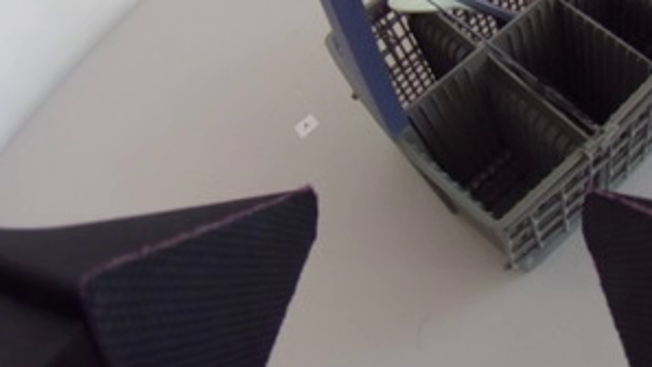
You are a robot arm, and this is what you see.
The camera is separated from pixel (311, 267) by 0.36m.
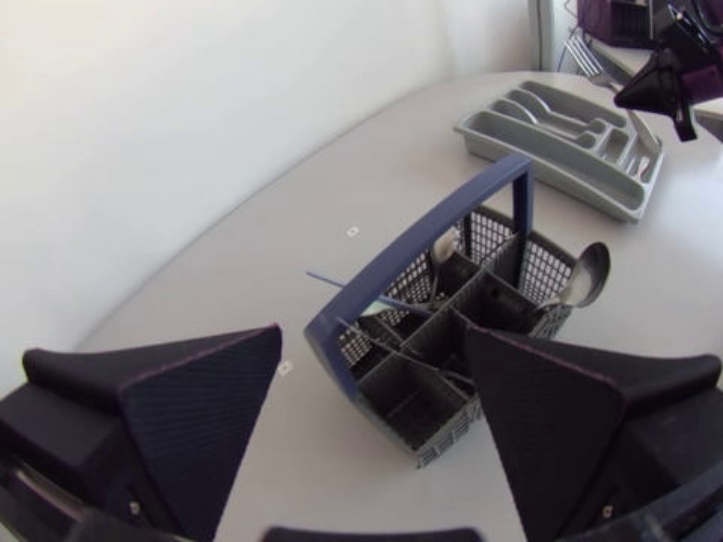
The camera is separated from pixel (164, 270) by 0.61m.
